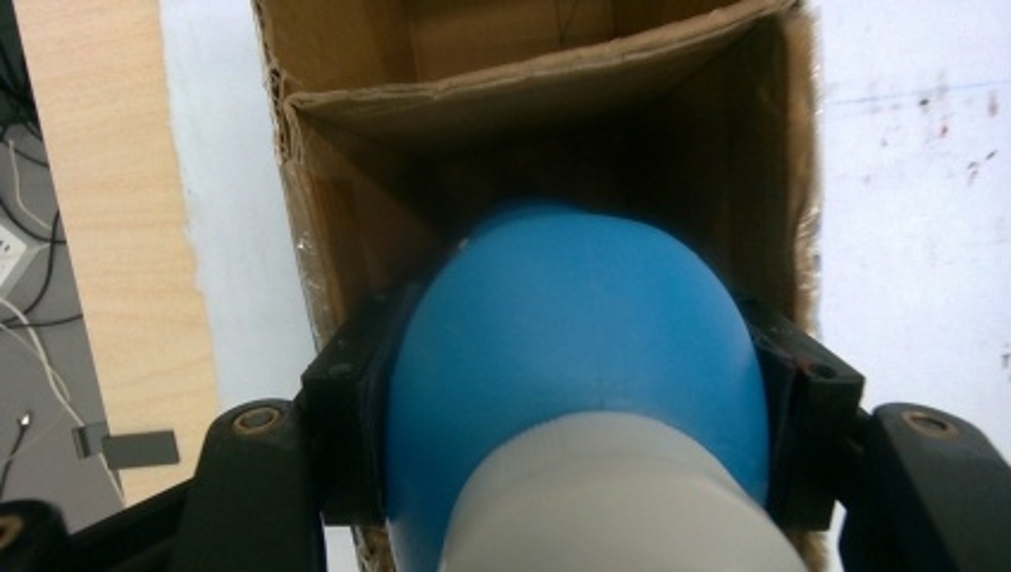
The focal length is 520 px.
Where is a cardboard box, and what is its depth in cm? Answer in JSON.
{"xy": [430, 91], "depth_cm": 9.7}
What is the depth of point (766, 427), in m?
0.077
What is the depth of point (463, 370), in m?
0.071
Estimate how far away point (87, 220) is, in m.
0.290
